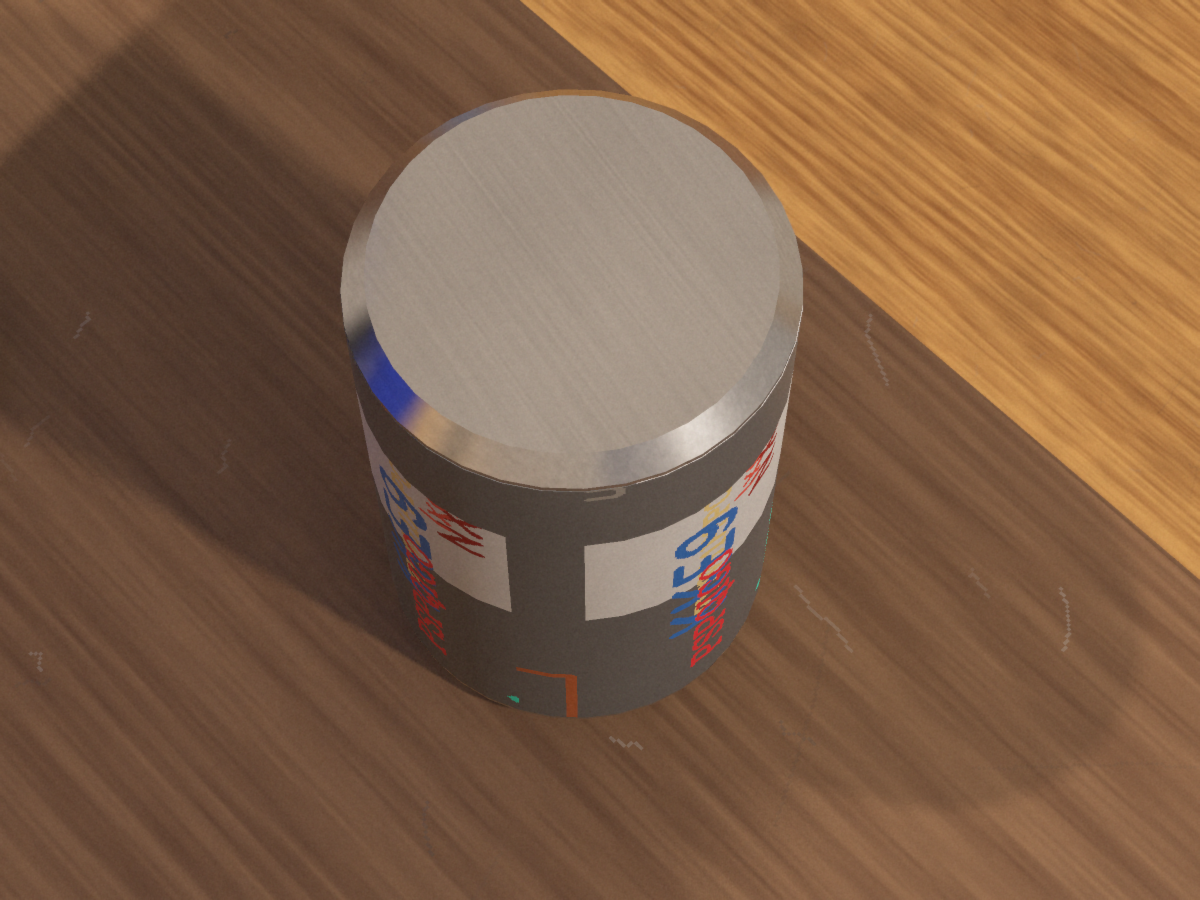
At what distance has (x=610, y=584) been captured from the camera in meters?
0.397

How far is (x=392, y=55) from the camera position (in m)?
0.528

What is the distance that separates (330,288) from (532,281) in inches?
5.32

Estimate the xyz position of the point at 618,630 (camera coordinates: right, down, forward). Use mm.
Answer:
(3, 32, 416)

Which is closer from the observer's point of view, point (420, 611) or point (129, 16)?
point (420, 611)

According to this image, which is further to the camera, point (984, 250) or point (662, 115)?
point (984, 250)

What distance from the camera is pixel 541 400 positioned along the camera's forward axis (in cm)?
36.5

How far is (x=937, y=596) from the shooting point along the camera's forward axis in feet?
1.541

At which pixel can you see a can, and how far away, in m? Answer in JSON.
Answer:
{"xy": [573, 393], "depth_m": 0.365}

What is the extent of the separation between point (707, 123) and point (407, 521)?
3.580 ft

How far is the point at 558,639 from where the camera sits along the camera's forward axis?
16.44 inches

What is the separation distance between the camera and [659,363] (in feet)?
1.206

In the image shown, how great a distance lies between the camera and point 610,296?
373 millimetres

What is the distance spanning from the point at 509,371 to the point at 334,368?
132mm

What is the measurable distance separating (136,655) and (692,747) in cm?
11.0

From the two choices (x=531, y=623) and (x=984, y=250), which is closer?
(x=531, y=623)

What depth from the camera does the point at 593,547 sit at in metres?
0.382

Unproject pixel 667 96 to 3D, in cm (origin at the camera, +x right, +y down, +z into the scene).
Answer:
(4.2, -22.1, 147.9)
